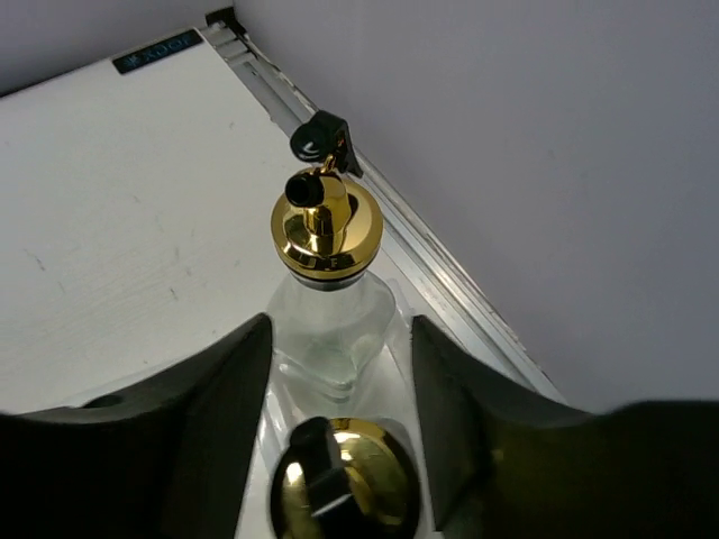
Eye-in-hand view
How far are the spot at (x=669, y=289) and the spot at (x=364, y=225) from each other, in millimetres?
Roughly 246 mm.
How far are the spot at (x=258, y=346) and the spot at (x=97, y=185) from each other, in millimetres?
Roughly 414 mm.
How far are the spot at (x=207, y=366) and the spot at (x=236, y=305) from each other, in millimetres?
Roughly 316 mm.
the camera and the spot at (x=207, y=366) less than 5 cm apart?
Nope.
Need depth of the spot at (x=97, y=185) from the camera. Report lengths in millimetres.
Roughly 450 mm.
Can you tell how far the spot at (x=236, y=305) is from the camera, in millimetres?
Roughly 403 mm.
